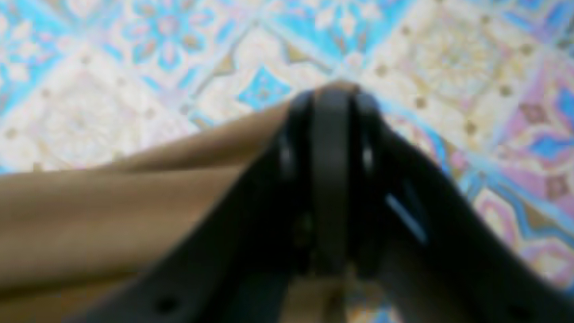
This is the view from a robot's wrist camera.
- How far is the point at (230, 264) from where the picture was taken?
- Close to 2.7 in.
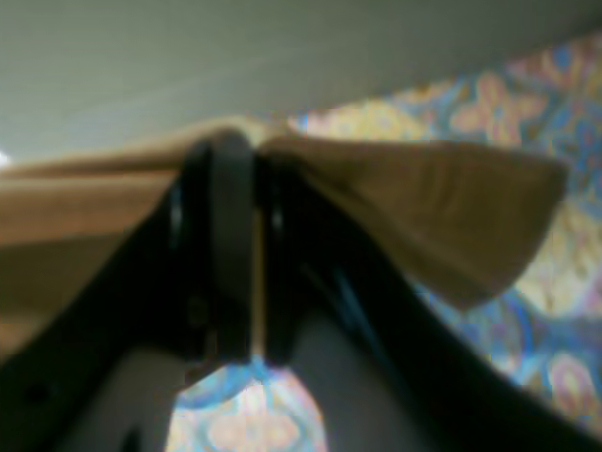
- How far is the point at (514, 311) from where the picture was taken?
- Close to 17.0 in.
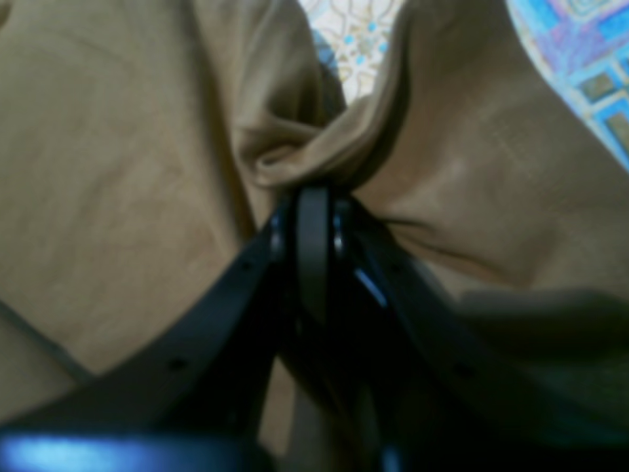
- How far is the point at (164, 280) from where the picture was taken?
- Close to 5.1 in.
